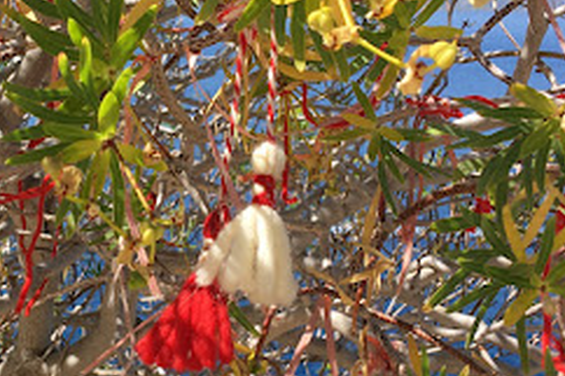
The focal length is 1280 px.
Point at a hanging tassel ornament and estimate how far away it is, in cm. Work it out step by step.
Location: (227, 274)
Endpoints: (173, 370), (286, 152)
Size in pixels = √((286 − 173)² + (370 − 152)²) = 246 px
Physical size ≈ 9.1 cm
Depth = focal length × physical size / size in pixels = 1280 × 9.1 / 246 = 47.3 cm
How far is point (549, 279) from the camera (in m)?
0.567
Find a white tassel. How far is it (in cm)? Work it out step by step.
Location: (255, 244)
Endpoints: (246, 297), (269, 141)
Size in pixels = √((269 − 246)² + (297 − 141)²) = 158 px
Physical size ≈ 5.6 cm
Depth = focal length × physical size / size in pixels = 1280 × 5.6 / 158 = 45.4 cm
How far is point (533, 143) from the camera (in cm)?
55.4
